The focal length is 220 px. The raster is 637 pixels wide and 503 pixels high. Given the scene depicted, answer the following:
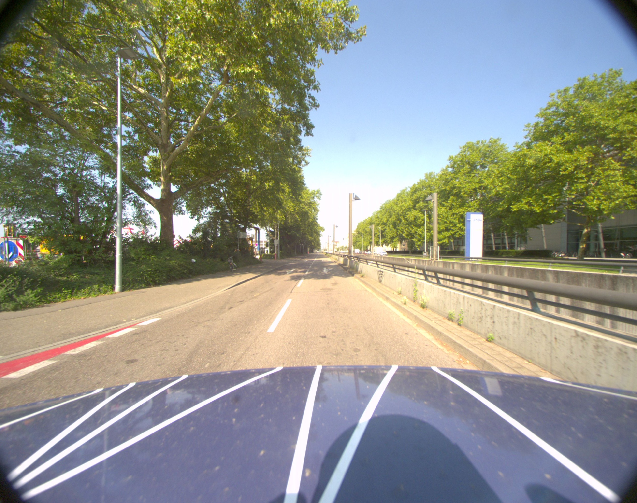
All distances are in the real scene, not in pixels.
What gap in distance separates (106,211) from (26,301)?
13.8 ft

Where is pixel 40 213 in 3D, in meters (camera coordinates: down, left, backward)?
(-1.35, 9.28, -7.43)

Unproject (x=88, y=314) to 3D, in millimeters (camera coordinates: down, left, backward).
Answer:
(1636, 6254, -6046)

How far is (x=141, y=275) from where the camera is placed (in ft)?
30.0

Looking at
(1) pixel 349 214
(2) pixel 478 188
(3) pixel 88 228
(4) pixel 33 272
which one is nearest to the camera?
(4) pixel 33 272

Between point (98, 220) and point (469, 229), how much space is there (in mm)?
33183

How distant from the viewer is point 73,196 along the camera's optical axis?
7.99 metres

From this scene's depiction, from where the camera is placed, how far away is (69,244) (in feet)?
26.5

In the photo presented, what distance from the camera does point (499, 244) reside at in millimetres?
56631

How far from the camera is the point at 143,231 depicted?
1065cm

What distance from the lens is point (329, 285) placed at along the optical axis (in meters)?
10.8

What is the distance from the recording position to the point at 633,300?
24.0 ft

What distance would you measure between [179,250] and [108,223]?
5.90m

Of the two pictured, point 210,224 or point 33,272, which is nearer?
point 33,272

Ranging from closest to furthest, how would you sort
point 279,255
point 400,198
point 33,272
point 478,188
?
point 33,272 → point 478,188 → point 279,255 → point 400,198

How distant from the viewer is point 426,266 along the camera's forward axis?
21905 mm

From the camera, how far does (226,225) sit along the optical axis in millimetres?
18545

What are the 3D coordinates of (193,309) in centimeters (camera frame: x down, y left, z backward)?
(172, 391, -695)

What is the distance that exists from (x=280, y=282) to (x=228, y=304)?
507 cm

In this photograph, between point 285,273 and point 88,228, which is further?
point 285,273

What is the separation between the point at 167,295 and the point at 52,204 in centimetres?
464

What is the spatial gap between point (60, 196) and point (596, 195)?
3140 centimetres

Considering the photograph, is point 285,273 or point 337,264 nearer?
point 285,273
